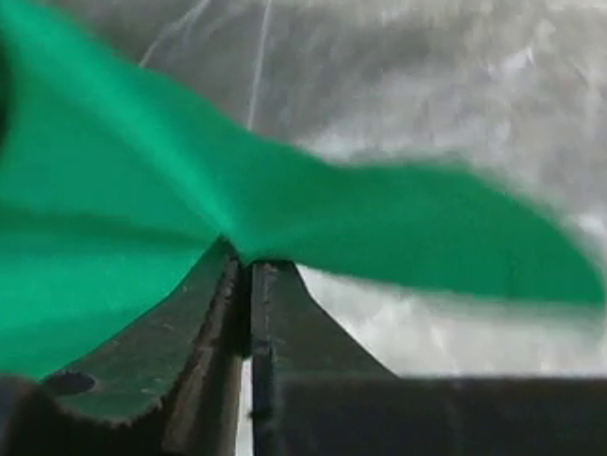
Question: What distance separates the spot at pixel (x=587, y=63) from the camera, in cm?
Answer: about 26 centimetres

Question: distance from camera to the spot at pixel (x=146, y=368), in cm?
Answer: about 8 centimetres

Question: What distance separates the spot at pixel (x=545, y=87) from the camera, in cm?
Answer: about 26 centimetres

Question: please estimate depth for the spot at pixel (x=530, y=55)
Measure in cm.
Answer: about 26 centimetres

Question: Find the real distance, not the image one, between the spot at pixel (x=530, y=55) and the spot at pixel (x=504, y=98). Measure in cm.
Answer: about 2 centimetres

